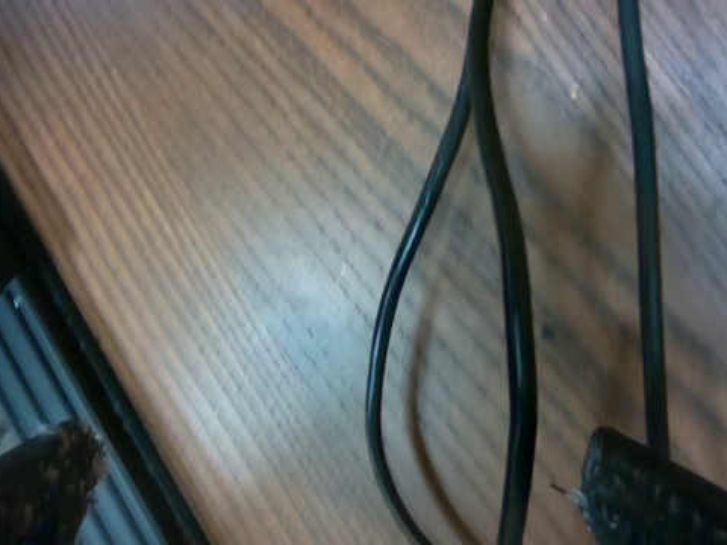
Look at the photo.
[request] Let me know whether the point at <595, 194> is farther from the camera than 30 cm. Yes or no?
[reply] no
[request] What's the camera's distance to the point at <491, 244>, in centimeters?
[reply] 14.2 cm
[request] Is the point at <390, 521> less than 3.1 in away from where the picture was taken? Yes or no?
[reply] no
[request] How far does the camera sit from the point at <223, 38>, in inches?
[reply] 6.6 in
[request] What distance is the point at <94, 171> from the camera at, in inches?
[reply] 8.0 in
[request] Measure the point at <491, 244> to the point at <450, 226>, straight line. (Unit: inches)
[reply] 0.5 in
